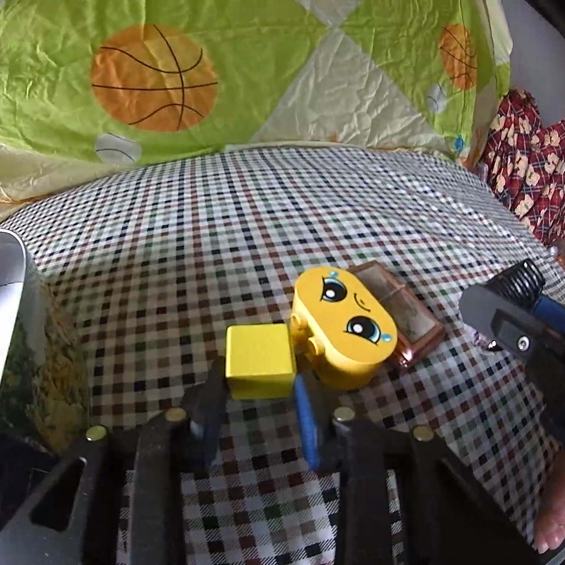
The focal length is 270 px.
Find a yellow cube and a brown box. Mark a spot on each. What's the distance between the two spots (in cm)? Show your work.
Yellow cube: pixel (261, 363), depth ~ 10.5 cm
Brown box: pixel (420, 332), depth ~ 13.0 cm
Gap across the image ~ 9.1 cm
Depth gap = 13.0 - 10.5 = 2.5 cm
Straight-line distance = sqrt(gap across the image**2 + depth gap**2) = sqrt(9.1**2 + 2.5**2) = 9.4 cm
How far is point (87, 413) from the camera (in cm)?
11.0
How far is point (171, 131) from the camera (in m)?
0.29
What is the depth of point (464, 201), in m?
0.29
